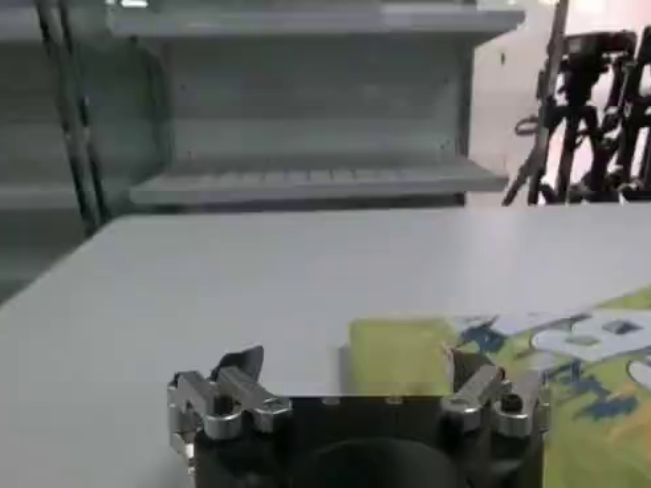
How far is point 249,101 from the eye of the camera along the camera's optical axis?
4.275 ft

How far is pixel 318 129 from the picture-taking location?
1.343 metres

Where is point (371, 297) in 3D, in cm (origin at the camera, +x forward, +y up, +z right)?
(36.9, -4.5, 3.9)

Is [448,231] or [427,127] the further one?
[427,127]

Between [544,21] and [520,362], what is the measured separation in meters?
1.378

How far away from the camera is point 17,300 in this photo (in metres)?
0.375

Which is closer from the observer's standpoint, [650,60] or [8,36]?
[8,36]

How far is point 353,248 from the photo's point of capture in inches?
18.70

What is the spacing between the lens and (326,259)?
0.448 metres

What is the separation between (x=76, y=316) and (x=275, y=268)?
0.174 meters

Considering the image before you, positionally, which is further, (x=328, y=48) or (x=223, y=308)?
(x=328, y=48)

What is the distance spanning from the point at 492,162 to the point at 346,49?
0.580 meters

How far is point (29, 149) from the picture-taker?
1.336 metres

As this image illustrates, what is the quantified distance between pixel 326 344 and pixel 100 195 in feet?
2.589

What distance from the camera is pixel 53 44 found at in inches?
31.80

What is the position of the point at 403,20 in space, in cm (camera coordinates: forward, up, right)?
(93.6, 47.7, 16.7)

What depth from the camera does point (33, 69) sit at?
4.148ft

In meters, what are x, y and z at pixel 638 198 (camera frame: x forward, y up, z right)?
(1.223, 0.129, 0.883)

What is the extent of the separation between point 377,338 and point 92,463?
17.1cm

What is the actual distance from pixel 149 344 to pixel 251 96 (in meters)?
1.117

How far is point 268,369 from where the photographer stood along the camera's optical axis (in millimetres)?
281

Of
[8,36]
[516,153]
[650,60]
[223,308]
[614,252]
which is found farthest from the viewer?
[516,153]

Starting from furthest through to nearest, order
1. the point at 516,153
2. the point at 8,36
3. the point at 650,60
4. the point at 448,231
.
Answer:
the point at 516,153 > the point at 650,60 > the point at 8,36 > the point at 448,231
